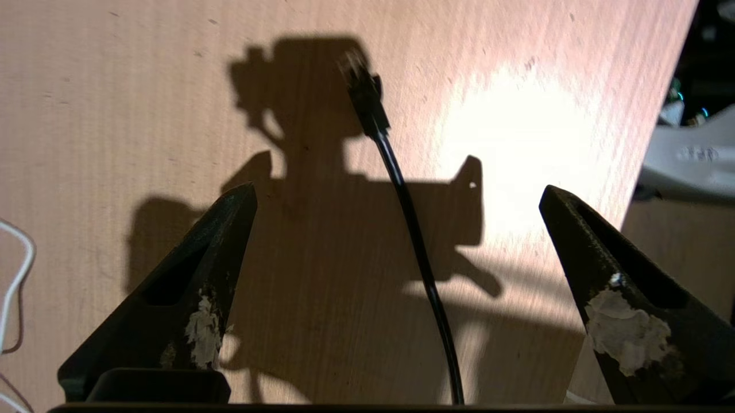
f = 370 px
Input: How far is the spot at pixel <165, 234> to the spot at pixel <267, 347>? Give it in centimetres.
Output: 9 cm
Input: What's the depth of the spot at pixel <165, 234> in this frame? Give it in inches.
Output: 9 in
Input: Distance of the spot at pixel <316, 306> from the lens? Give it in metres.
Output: 0.23 m
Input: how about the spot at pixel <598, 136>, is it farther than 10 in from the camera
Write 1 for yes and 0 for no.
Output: 0
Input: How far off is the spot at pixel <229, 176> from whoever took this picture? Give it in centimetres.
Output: 22 cm
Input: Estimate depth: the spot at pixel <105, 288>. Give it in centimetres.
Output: 25 cm
